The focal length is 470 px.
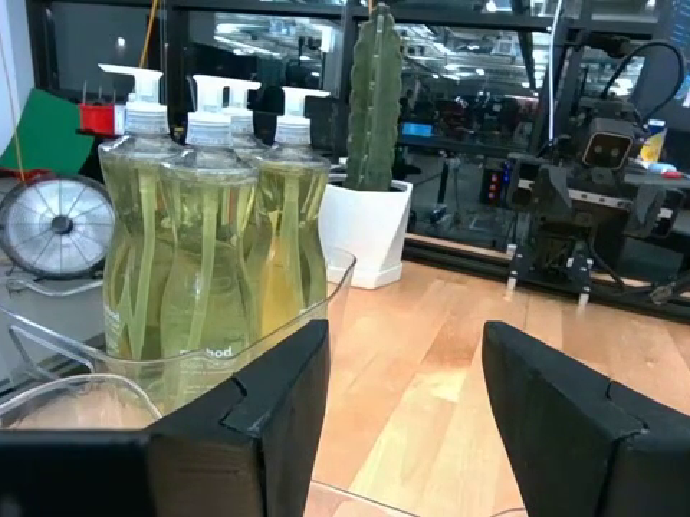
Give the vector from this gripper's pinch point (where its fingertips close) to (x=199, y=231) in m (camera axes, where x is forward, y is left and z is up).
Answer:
(0.209, 0.113, 0.038)

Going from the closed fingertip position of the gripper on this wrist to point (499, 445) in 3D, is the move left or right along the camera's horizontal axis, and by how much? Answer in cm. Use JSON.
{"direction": "right", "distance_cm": 11.1}

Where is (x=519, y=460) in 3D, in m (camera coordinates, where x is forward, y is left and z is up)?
(0.083, -0.032, -0.037)

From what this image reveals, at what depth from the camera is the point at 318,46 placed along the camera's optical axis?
3.883 meters

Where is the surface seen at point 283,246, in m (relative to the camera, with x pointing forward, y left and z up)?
(0.381, 0.049, 0.010)

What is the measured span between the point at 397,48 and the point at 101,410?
54.0cm

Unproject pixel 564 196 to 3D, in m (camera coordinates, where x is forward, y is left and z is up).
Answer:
(0.517, -0.249, 0.071)

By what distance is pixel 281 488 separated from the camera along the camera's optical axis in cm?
7.1

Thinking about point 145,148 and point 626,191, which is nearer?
point 145,148

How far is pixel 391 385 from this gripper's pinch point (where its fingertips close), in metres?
0.349

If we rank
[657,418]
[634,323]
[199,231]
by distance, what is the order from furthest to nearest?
1. [634,323]
2. [199,231]
3. [657,418]

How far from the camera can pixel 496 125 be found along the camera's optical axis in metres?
3.557

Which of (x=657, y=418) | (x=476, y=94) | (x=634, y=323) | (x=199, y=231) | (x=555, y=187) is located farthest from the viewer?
(x=476, y=94)

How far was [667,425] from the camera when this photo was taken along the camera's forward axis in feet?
0.191

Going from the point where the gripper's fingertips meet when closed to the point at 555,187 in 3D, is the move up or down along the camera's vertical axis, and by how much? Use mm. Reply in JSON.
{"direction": "up", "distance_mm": 102}

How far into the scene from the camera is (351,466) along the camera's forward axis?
338 millimetres

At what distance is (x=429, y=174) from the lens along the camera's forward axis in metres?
3.750

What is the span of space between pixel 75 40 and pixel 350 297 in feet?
15.190

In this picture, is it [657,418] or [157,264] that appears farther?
[157,264]

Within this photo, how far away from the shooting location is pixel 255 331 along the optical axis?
0.361 metres

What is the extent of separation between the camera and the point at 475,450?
365 millimetres

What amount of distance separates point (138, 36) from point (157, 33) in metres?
0.160

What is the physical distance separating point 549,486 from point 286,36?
431.6cm

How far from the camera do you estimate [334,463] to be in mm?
339

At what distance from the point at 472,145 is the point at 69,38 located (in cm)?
357.3

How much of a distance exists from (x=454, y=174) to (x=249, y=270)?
11.623 ft
